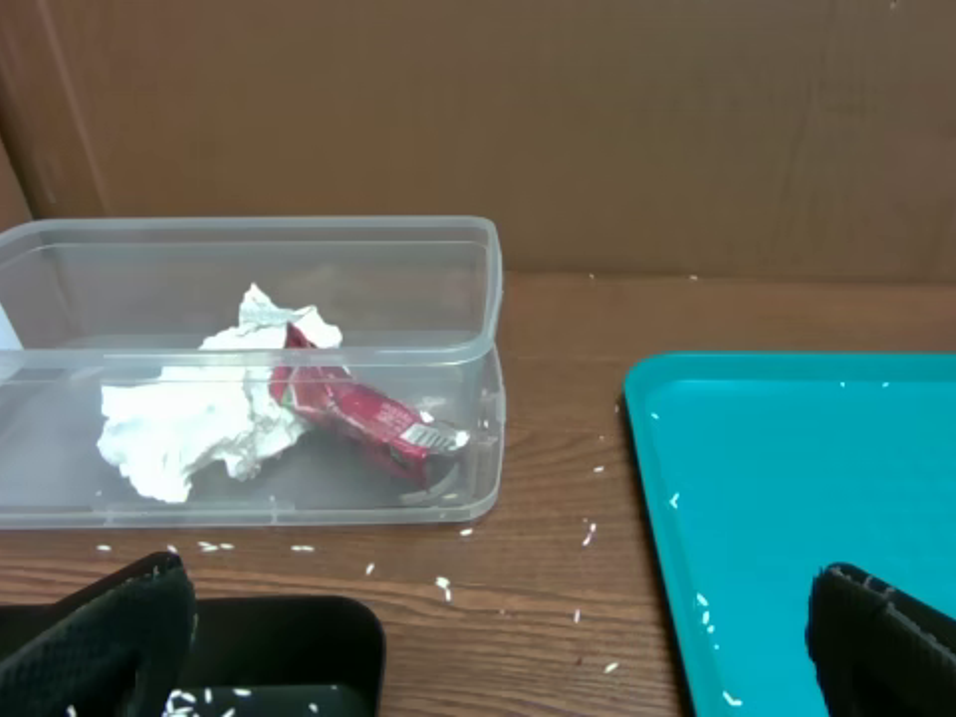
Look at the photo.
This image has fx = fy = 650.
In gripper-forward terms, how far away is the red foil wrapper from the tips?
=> approx. 18.9 cm
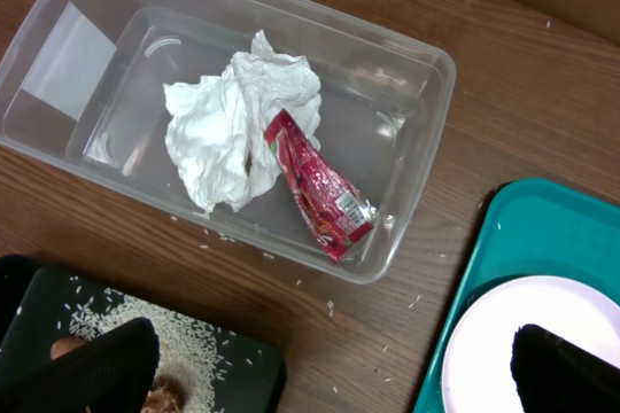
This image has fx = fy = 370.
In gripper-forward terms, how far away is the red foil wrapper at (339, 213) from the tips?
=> approx. 23.6 cm
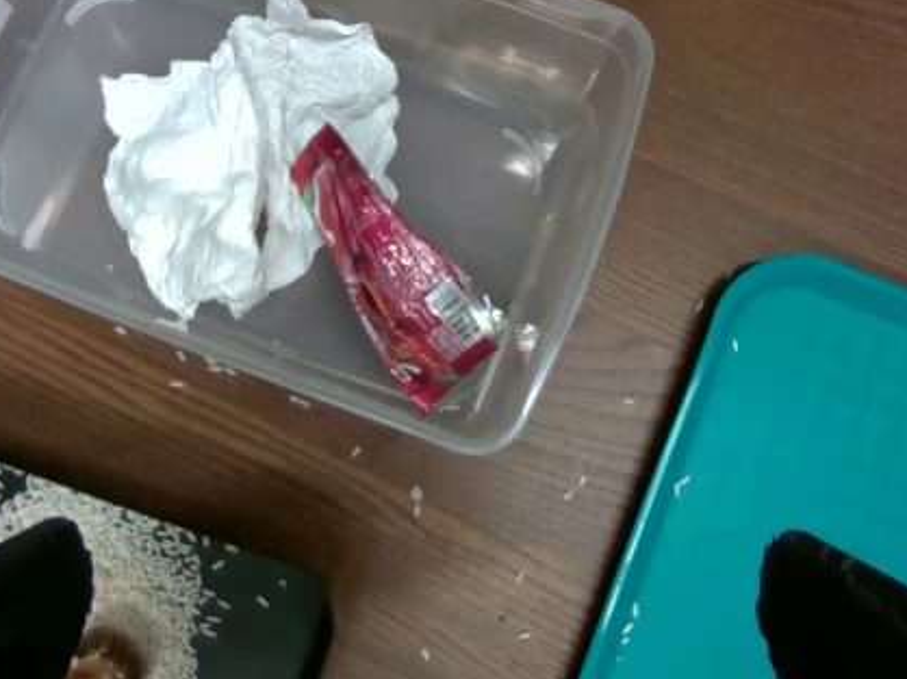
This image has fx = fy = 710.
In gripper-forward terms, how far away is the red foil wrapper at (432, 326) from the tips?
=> approx. 23.4 cm
